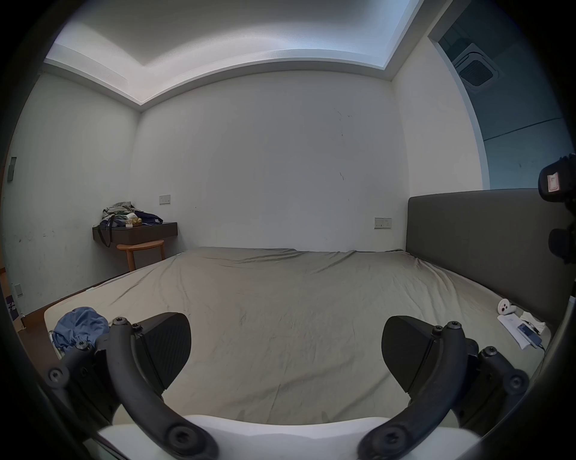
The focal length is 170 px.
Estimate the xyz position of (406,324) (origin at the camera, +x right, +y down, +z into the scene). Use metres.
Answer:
(0.060, 0.047, 0.064)

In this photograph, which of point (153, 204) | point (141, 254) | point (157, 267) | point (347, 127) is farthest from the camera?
point (153, 204)

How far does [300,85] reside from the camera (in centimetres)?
129.3

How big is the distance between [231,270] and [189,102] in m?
1.965

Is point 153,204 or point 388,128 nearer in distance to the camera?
point 388,128

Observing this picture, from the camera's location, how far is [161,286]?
652mm

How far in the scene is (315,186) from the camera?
55.44 inches

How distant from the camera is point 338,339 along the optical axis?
1.321 ft

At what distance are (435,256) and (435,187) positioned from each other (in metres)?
0.521

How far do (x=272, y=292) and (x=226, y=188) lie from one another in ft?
3.703

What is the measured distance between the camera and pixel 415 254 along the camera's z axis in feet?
3.843

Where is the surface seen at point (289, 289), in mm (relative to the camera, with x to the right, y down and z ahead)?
(8, 262, 733)

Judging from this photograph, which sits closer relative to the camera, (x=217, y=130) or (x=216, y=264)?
(x=216, y=264)

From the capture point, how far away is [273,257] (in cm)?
124.8

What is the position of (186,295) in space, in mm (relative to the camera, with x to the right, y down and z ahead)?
(-432, 274, 611)

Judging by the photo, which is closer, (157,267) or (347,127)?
(157,267)

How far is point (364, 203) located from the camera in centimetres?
138.7

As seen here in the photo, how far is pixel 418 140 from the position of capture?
107.3 centimetres

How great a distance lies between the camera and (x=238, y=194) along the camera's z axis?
4.831ft

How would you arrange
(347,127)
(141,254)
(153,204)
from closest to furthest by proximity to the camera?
(141,254) → (347,127) → (153,204)

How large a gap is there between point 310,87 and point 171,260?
1973 mm

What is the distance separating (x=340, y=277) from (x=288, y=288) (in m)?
0.302

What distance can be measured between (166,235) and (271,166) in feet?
3.955
